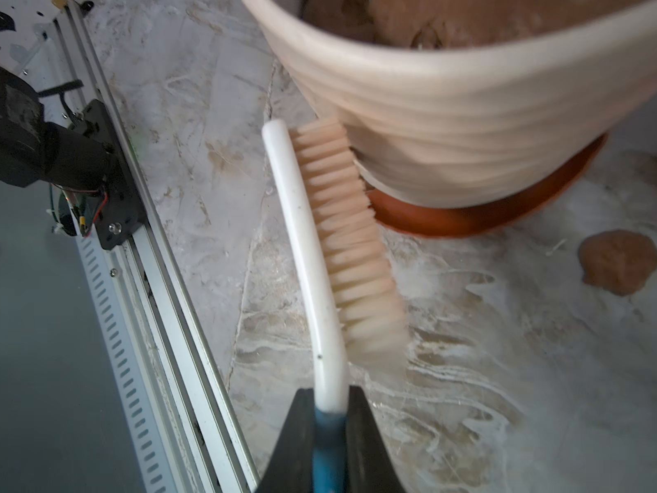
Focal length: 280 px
Could you estimate how much farther the terracotta saucer at 475,220 is from the camera than the white brush at 313,238?
11.9 centimetres
Could you estimate how much farther the metal rail at 121,264 is from the camera than the ceramic pot at 453,127?
25.2 centimetres
Could you estimate how much farther the point at 159,222 is from the camera than the point at 625,299?
14.8 centimetres
Could you estimate how much farther the point at 637,277 is from the camera than the point at 275,28?
9.4 centimetres
